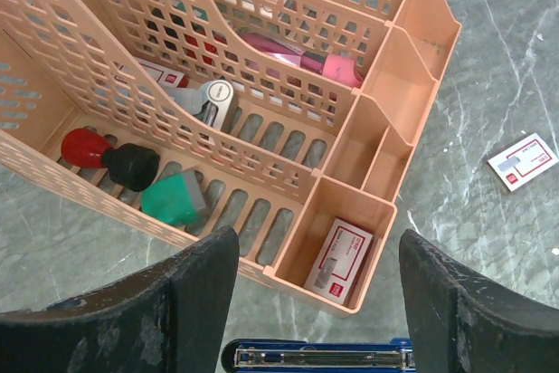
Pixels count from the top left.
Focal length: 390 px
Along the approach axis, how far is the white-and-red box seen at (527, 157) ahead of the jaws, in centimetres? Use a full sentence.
In the pointing direction, the distance still to close between the jaws and the white-and-red box seen at (527, 157) is 19.9 cm.
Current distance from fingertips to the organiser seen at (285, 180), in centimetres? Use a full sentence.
The gap between the jaw tips and the organiser seen at (285, 180) is about 19.4 cm.
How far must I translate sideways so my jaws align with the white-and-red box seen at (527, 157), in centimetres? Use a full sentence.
Taken left-right from the claw, the white-and-red box seen at (527, 157) is located 20.4 cm to the right.
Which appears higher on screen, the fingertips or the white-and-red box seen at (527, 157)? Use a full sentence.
The white-and-red box seen at (527, 157) is higher in the picture.
